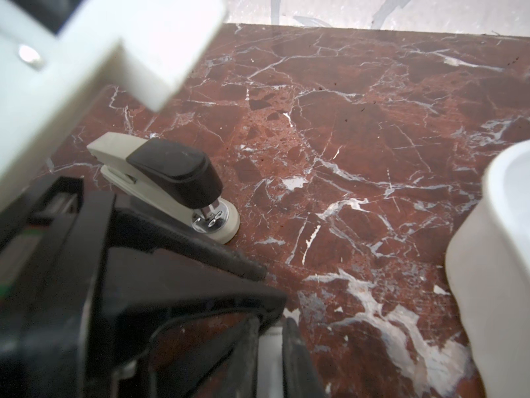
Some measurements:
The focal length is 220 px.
the beige stapler at column 164, row 182 relative to the jaws, all three axes please
In centimeters, please. Leave out the unit. Positive means left and up and forward. 5.9, 3.7, 6.1
The pale narrow strip at column 270, row 358, left or right of the fingertips, and how much? In centimeters, please. Leave out the unit. Positive means left. -0.2
Where along the depth axis is the pale narrow strip at column 270, row 358, counting from the camera? In centimeters, please. Leave out the unit. 8.6
